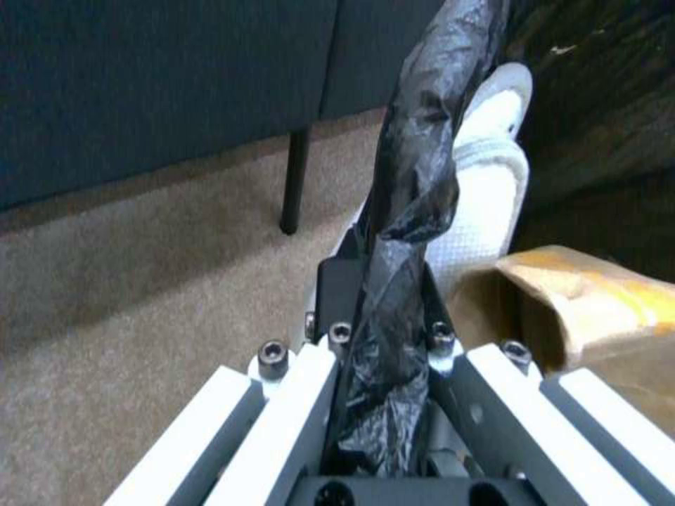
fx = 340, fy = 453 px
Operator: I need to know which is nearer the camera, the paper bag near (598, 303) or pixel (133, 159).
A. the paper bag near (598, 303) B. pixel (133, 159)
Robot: A
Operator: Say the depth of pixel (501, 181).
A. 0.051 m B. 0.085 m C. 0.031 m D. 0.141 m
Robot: D
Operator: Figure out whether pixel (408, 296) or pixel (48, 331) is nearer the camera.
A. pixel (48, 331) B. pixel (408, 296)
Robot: B
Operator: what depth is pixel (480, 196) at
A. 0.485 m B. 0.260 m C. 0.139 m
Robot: C
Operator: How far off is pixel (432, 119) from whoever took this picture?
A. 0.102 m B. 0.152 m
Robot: A
